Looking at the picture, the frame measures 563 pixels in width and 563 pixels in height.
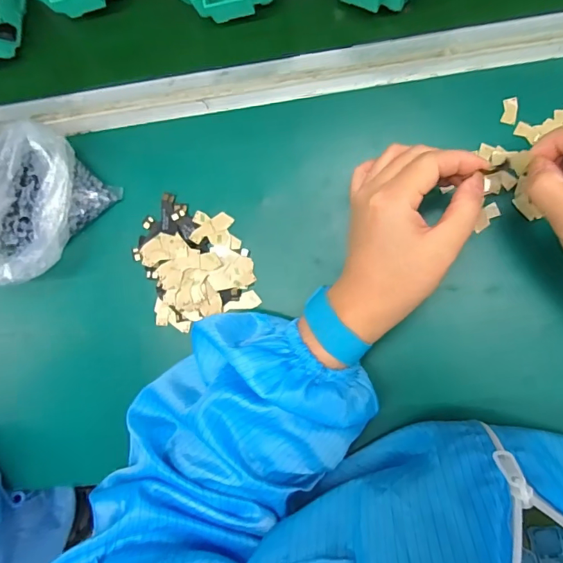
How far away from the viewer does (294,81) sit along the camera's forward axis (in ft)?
1.20

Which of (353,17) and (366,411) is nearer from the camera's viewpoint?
(366,411)

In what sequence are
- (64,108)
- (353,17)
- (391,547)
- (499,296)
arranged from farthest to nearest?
(64,108)
(353,17)
(499,296)
(391,547)

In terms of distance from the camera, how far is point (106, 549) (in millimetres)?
293

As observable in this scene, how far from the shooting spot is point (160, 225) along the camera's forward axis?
0.38 m

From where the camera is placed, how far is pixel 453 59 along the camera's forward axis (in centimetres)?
33.7

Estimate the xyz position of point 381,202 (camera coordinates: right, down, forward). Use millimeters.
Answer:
(62, -48, 261)

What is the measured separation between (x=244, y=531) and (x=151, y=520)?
0.06 m

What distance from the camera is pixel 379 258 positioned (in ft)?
0.89

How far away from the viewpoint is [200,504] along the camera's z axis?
29.2 centimetres

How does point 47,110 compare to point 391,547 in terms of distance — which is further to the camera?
point 47,110

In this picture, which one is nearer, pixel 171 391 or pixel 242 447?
pixel 242 447

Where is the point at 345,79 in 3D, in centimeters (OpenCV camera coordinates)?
(5.4, -16.6, 35.3)

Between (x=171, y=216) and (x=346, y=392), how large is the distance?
205mm

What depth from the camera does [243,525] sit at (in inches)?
11.62

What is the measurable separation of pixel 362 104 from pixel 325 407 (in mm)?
238

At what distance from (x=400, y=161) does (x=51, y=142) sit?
0.861 ft

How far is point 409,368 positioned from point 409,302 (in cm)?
9.6

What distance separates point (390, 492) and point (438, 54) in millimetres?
324

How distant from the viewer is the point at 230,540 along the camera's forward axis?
289 millimetres

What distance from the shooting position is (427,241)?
260mm

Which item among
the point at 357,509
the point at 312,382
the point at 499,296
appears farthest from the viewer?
the point at 499,296

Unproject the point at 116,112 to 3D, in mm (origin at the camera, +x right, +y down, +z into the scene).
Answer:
(-141, -148, 402)
